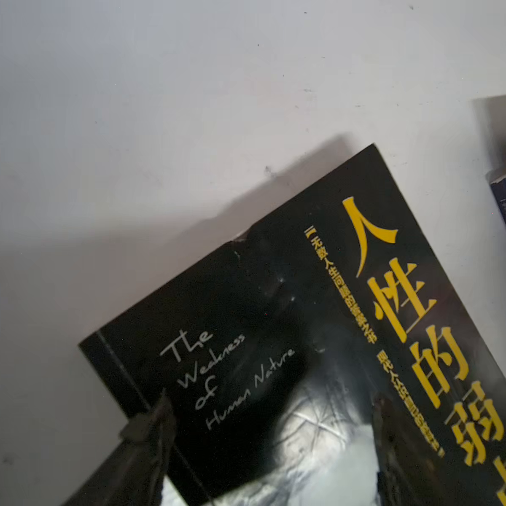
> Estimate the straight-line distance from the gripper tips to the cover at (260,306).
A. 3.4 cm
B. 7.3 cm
A
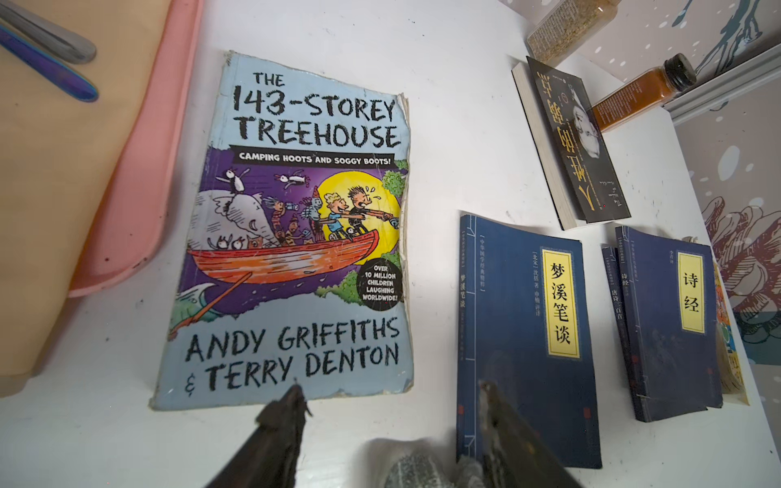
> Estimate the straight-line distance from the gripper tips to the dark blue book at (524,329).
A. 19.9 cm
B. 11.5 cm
A
